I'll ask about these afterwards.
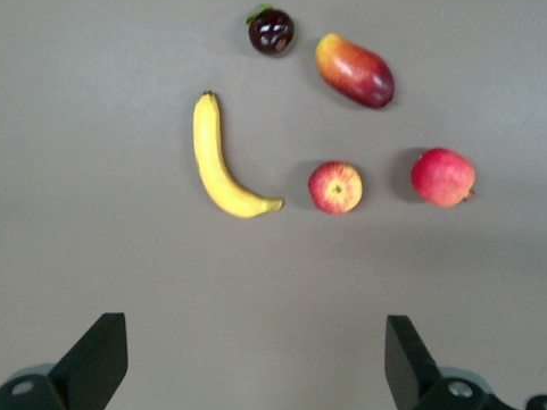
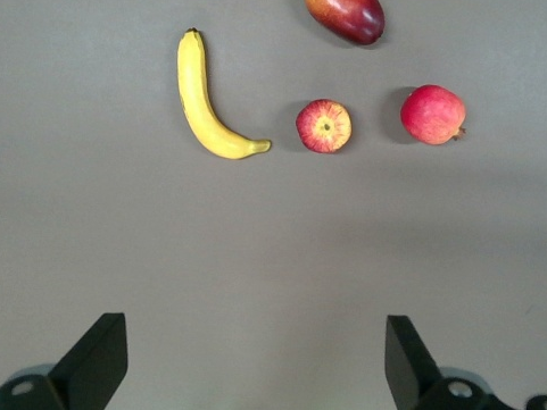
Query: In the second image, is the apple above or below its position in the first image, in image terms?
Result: above
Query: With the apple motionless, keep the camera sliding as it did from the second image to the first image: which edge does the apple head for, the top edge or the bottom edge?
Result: the bottom edge
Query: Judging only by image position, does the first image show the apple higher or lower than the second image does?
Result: lower
